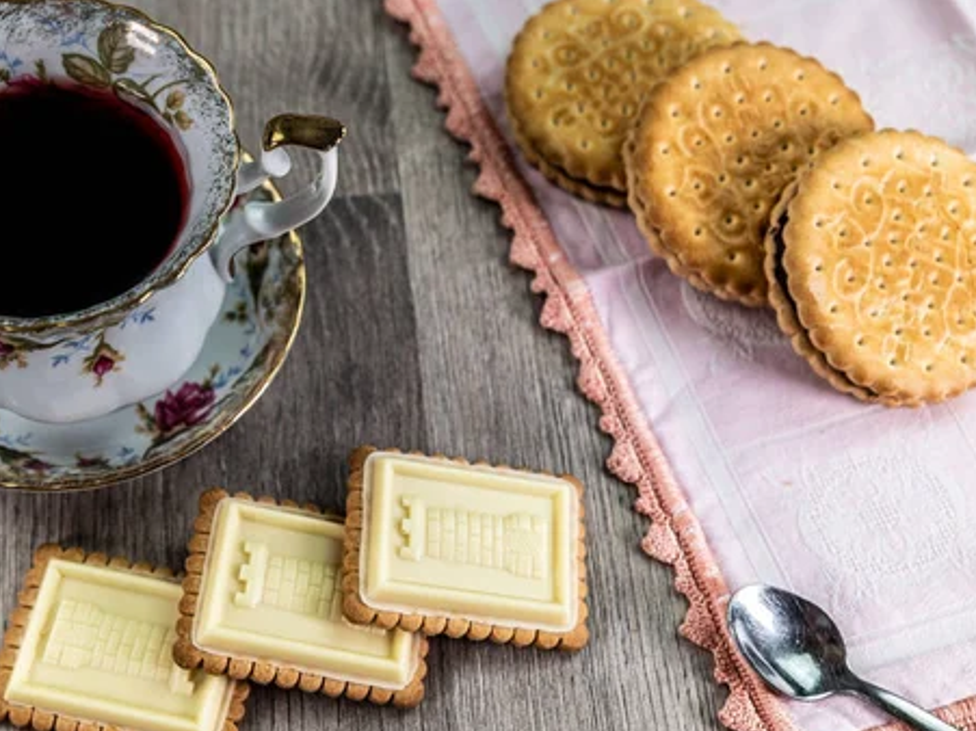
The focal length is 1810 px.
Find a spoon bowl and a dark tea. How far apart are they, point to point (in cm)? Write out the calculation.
Spoon bowl: pixel (788, 643), depth ≈ 46.4 cm
Dark tea: pixel (46, 200), depth ≈ 43.3 cm
Difference across the image ≈ 21.5 cm
Depth difference = 46.4 - 43.3 = 3.1 cm
Total distance = √(difference across the image² + depth difference²) = √(21.5² + 3.1²) = 21.7 cm
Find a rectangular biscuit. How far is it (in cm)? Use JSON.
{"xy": [109, 665], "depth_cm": 45.8}
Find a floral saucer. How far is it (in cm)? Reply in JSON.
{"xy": [87, 440], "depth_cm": 46.9}
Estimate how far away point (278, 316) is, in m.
0.481
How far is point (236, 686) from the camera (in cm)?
46.0
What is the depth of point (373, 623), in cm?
45.2
